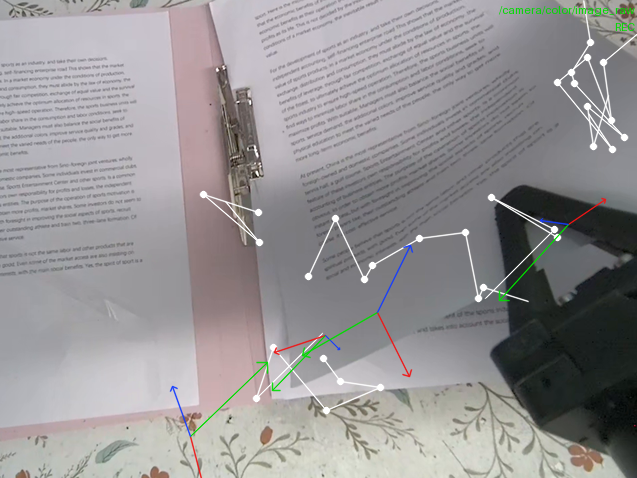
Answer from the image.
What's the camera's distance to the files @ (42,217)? 303 mm
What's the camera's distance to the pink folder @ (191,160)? 336 mm
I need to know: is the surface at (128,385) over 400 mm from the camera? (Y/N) N
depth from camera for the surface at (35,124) 319 mm
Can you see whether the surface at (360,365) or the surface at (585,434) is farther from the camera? the surface at (360,365)
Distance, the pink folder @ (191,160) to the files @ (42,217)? 118 mm
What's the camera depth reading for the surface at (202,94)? 358 mm
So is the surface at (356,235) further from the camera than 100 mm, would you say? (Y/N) Y
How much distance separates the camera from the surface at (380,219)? 337 mm
